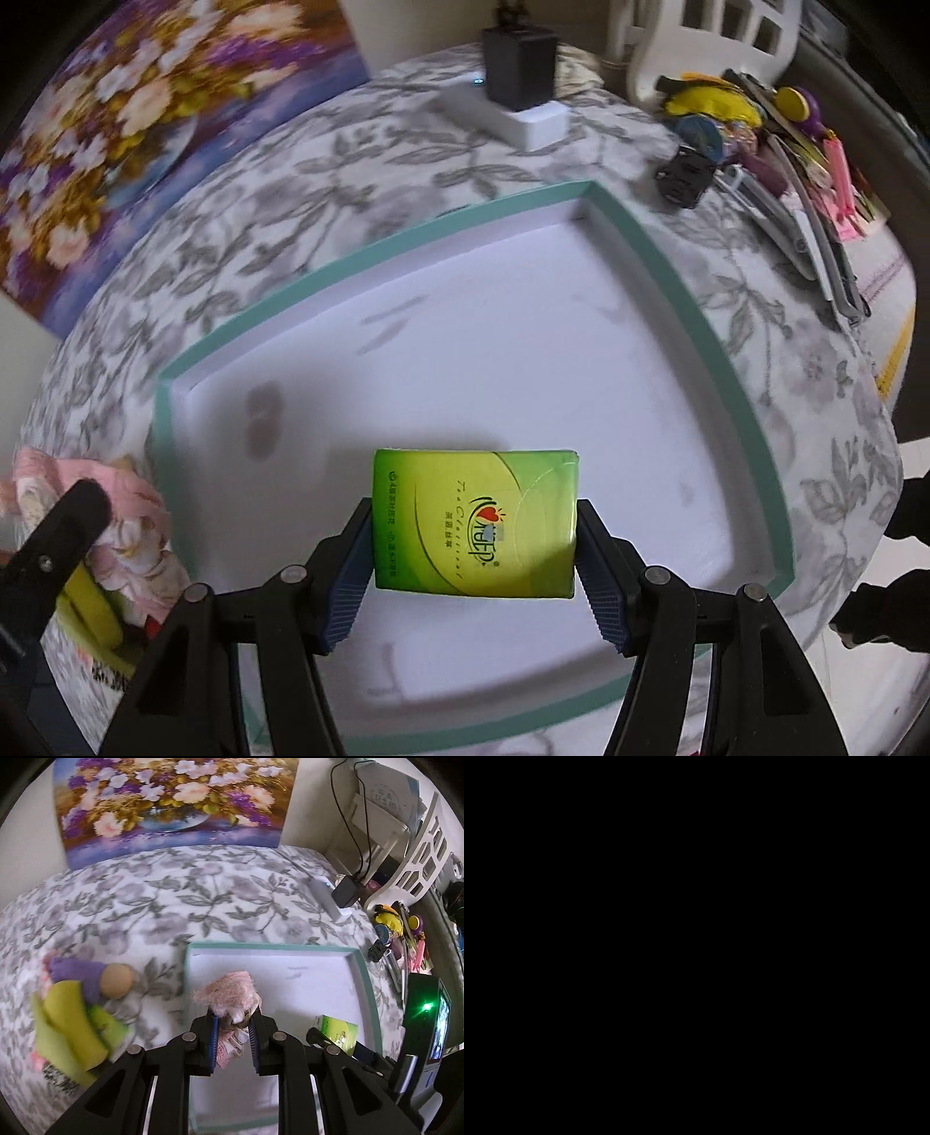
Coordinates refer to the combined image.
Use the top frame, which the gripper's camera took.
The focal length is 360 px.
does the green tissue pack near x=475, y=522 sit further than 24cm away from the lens No.
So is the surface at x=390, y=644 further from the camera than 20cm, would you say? No.
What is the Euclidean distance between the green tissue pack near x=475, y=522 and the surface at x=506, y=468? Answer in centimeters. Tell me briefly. That's roughly 1.8cm.
